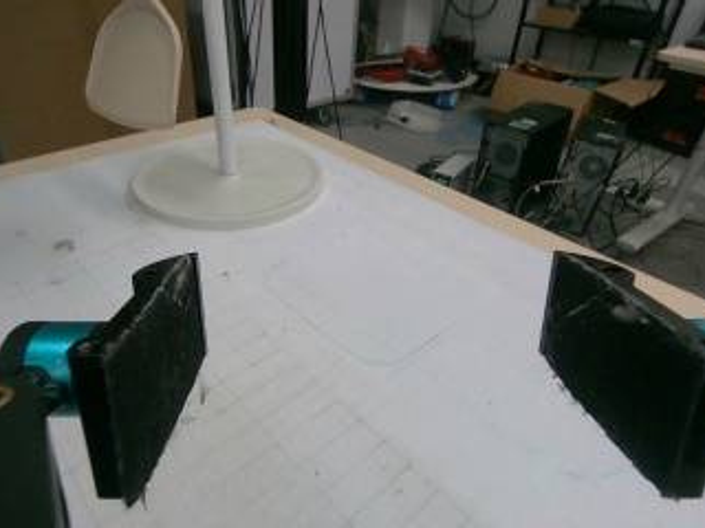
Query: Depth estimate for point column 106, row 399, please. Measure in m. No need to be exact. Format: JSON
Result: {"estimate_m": 0.06}
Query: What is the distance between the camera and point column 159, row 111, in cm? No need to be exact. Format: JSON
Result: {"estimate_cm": 37}
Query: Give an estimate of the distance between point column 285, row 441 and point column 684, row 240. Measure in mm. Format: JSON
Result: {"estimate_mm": 1953}
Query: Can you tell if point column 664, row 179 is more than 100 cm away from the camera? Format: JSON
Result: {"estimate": true}
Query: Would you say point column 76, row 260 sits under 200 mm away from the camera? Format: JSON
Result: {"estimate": false}
